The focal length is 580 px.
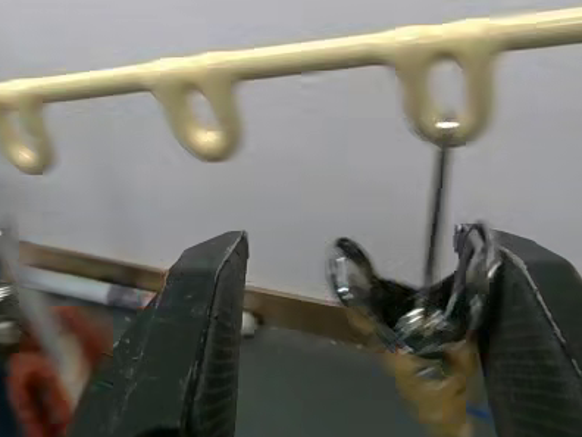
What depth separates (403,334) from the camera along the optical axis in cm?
10.0

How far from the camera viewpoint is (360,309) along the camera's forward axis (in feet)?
0.337

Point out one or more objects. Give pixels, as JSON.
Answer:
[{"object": "metal clip", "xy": [421, 321]}]

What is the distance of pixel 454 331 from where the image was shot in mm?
94

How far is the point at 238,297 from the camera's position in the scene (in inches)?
3.82

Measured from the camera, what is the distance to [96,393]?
6.7 cm

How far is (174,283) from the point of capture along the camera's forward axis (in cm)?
8.2

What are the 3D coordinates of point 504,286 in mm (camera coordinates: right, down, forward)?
(32, 10, 85)

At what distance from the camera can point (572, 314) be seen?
0.238 feet

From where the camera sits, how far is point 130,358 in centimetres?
7.0

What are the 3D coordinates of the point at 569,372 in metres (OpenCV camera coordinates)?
(0.032, 0.018, 0.066)
